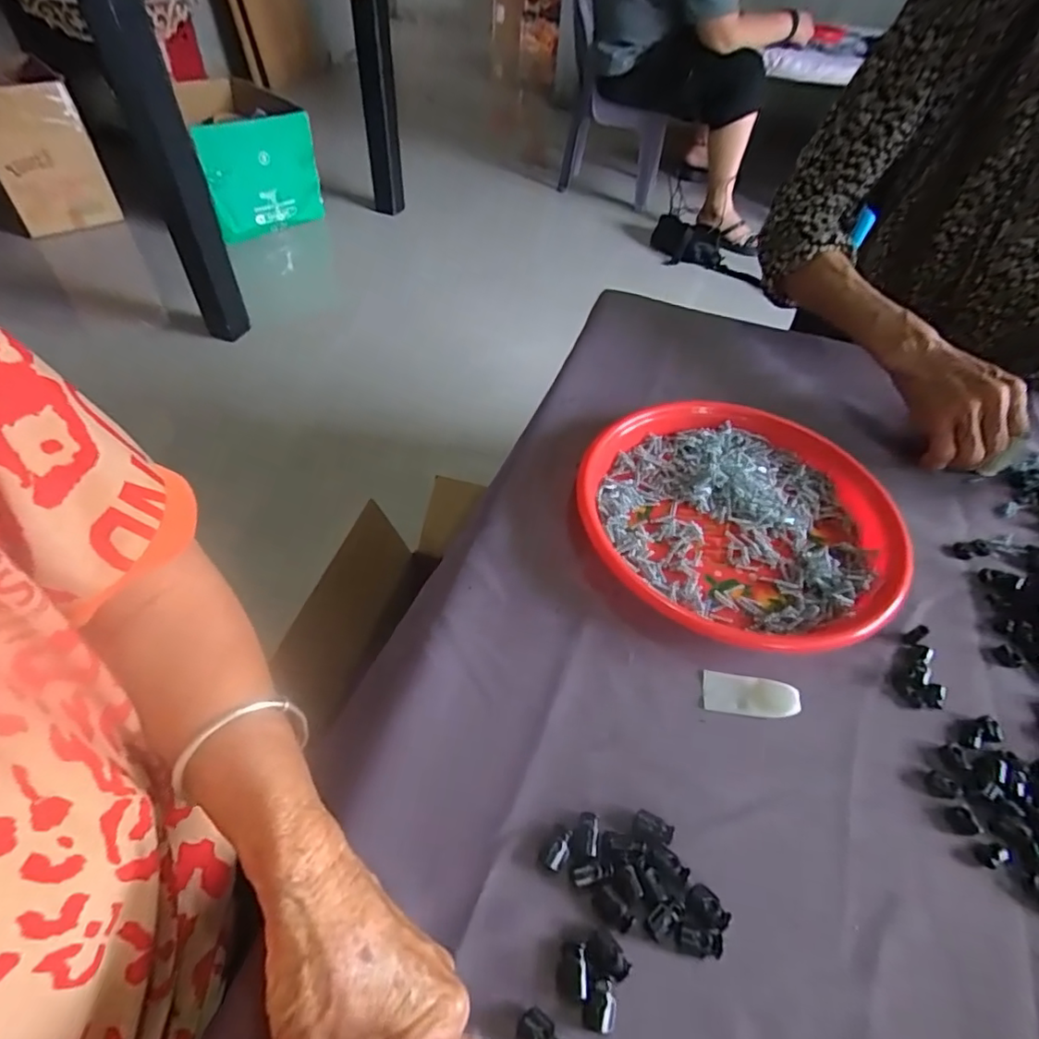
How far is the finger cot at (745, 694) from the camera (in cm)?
34.6
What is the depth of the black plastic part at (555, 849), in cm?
29.0
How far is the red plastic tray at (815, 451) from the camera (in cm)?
43.3
